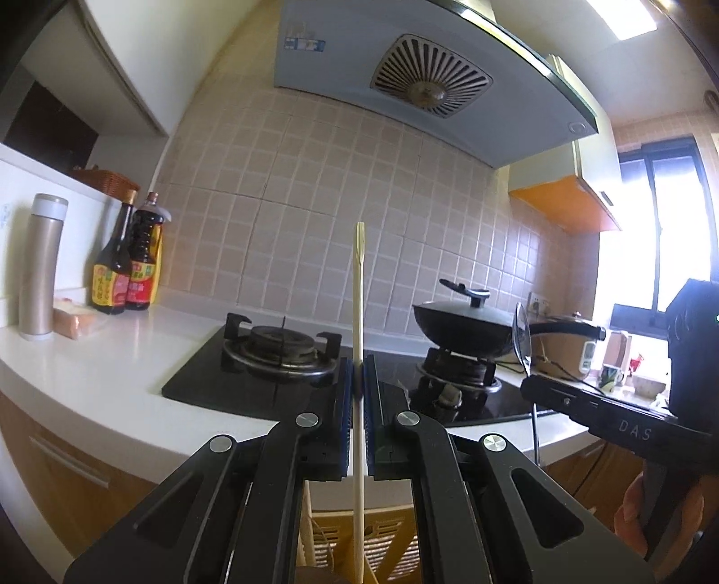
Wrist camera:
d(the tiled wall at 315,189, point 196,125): 467mm
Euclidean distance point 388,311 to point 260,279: 401mm
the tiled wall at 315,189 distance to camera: 770mm
